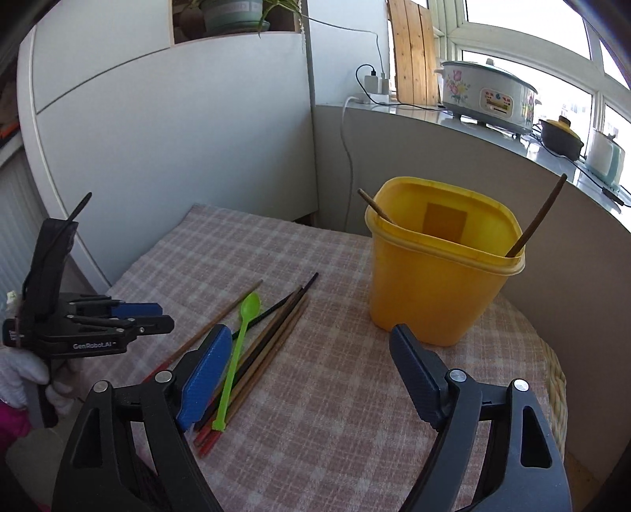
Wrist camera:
is the spot at (390, 373) further away than 0.09 m from cam
(yes/no)
yes
From the camera's viewpoint, is the spot at (302, 311) closer in than the spot at (411, 192)? (yes/no)
no
How far into the scene is the spot at (219, 398), counting from the camera?
approx. 0.200 m
How far back from the lens is the spot at (354, 319)?
approx. 0.270 m
How much distance separates the camera from the spot at (259, 230)?
approx. 0.414 m
Depth of the spot at (376, 119) from the viewer?
approx. 0.390 m
